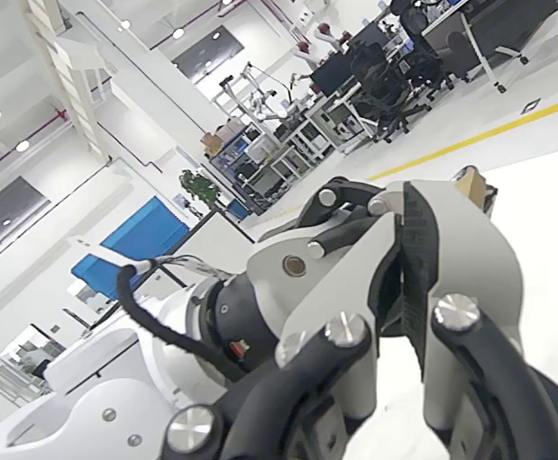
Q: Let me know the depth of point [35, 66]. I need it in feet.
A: 17.7ft
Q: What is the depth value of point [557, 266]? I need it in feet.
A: 1.1ft
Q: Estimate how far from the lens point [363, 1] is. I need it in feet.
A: 19.0ft
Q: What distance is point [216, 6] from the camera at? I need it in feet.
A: 20.4ft
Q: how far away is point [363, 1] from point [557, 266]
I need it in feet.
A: 21.1ft
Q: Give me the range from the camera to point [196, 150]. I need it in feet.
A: 17.5ft
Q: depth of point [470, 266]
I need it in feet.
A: 0.3ft
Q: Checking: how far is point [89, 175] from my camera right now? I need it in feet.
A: 21.2ft
